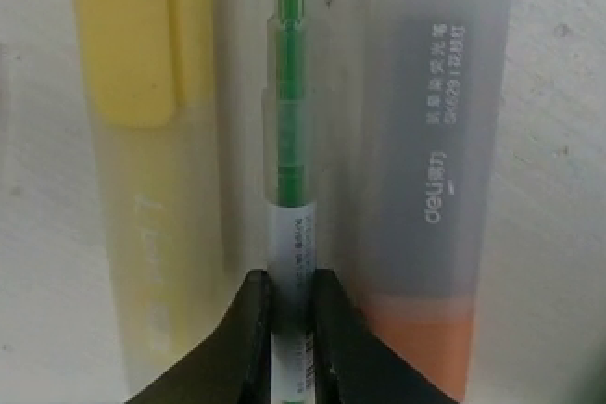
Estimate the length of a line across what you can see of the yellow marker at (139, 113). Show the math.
Physical size ≈ 2.2 cm
Opposite edges: (92, 119), (213, 106)
Size in pixels = sqrt((213 - 92)^2 + (119 - 106)^2) = 122 px
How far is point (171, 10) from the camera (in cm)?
11.8
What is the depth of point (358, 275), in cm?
14.7
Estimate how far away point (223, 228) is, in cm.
14.7
